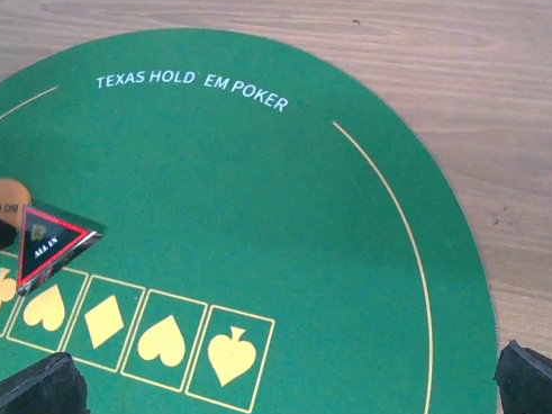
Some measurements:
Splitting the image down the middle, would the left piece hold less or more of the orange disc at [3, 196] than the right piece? more
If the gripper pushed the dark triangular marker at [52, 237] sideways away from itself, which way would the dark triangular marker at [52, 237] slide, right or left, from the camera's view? left
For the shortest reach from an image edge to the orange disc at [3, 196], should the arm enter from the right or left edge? left
